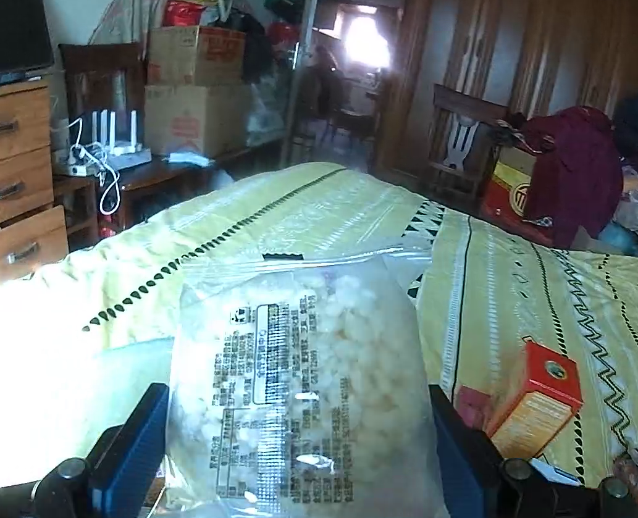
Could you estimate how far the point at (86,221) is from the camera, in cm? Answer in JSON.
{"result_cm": 115.1}
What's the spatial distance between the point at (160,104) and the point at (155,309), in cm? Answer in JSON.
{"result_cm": 127.0}
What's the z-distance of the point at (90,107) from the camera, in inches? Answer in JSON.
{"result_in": 48.9}
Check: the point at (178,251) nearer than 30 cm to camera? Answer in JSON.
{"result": false}
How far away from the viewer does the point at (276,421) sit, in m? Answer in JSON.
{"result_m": 0.099}
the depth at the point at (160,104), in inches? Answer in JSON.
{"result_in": 55.9}
